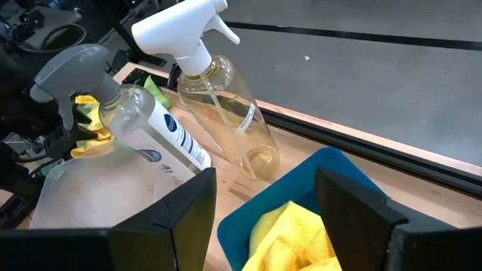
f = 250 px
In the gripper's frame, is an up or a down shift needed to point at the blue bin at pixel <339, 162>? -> Move down.
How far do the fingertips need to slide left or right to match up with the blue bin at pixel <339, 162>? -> Probably 0.110 m to the right.
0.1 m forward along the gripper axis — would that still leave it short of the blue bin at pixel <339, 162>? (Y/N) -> Y
